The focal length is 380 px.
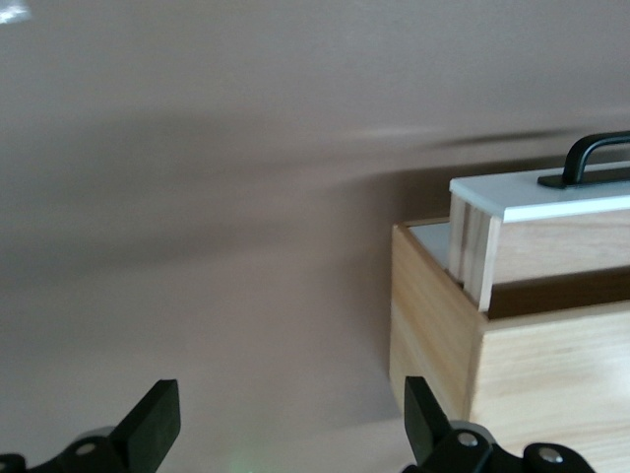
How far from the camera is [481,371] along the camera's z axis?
0.921ft

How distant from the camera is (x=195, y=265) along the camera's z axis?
0.439 metres

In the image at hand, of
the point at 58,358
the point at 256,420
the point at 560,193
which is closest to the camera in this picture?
the point at 560,193

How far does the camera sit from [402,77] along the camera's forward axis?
1.265 feet

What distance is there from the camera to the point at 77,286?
429 millimetres

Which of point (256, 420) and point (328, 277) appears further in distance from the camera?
point (256, 420)

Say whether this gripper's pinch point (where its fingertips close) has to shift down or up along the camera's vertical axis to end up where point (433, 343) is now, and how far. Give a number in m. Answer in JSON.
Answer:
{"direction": "down", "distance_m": 0.035}

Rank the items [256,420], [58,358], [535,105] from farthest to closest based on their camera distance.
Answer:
[256,420]
[58,358]
[535,105]

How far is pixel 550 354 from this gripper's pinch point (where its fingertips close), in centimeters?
22.0

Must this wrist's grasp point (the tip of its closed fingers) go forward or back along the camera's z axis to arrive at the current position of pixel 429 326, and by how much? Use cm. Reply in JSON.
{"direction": "forward", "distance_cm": 20.6}

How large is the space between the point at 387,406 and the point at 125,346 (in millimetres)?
384

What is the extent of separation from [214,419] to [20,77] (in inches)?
18.31

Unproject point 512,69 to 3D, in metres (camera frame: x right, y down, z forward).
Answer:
(0.204, -0.180, 0.398)

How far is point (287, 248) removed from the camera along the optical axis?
44.7cm

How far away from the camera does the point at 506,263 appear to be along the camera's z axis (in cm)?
34.8

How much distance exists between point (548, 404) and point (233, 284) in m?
0.334

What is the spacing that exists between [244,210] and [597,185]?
0.319m

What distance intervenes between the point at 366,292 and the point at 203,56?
0.321 metres

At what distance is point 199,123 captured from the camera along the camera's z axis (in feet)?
1.235

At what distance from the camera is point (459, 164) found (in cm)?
43.3

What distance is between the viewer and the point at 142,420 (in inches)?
4.69

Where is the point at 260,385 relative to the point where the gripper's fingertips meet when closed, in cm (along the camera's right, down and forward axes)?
(-7.0, 13.9, 36.4)

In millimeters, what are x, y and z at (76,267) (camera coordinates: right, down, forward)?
(-268, 30, 419)

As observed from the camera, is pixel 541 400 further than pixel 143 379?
No

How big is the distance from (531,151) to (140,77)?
0.424 metres

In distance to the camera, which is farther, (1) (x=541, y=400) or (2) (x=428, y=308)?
(2) (x=428, y=308)

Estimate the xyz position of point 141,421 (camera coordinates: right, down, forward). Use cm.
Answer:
(-5.6, 5.7, 11.9)
